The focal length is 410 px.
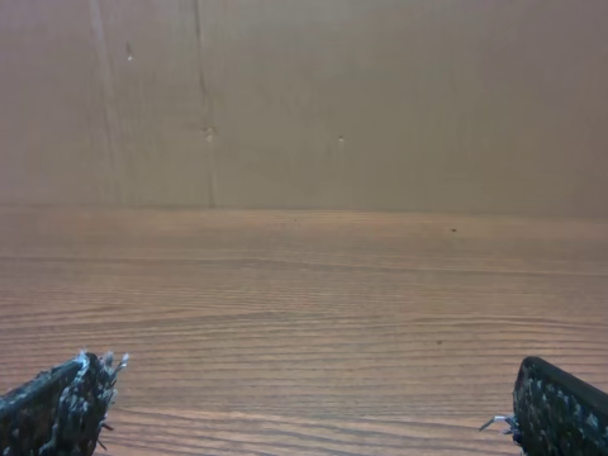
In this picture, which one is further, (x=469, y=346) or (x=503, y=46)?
(x=503, y=46)

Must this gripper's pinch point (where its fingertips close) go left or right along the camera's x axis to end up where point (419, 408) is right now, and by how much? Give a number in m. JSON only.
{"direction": "right", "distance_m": 0.084}

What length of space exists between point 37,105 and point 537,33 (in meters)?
0.698

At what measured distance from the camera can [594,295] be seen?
16.97 inches

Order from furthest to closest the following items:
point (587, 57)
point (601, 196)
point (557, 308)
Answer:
point (601, 196), point (587, 57), point (557, 308)

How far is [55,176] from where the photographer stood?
64.6cm

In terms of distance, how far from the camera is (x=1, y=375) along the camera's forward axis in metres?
0.340

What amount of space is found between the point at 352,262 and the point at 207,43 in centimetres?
35.0

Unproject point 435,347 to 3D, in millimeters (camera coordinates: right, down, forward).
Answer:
(118, 107, 363)

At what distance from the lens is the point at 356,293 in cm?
44.0

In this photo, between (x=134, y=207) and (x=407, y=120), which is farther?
(x=134, y=207)

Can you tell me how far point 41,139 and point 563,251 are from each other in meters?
0.753

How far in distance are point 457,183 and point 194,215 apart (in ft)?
1.303

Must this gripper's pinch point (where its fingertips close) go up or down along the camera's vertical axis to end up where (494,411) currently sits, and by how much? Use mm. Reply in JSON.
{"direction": "down", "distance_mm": 102}

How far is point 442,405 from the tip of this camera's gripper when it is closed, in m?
0.254

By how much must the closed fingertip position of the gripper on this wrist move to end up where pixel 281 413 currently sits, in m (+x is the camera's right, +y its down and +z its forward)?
(-0.019, 0.102, 0.207)

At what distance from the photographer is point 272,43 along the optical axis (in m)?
0.546

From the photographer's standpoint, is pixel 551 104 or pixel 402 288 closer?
pixel 402 288

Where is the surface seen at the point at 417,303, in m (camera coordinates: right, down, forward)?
(0.118, 0.078, 0.422)

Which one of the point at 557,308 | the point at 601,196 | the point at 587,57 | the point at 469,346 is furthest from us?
the point at 601,196

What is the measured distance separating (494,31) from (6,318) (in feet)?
2.121

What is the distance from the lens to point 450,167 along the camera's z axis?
599mm

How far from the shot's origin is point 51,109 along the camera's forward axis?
60.3 cm

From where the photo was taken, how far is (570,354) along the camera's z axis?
0.353 metres

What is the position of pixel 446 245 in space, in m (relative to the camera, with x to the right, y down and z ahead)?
(0.189, 0.022, 0.536)

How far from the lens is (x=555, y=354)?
353 millimetres

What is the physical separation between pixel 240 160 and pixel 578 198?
0.514 meters
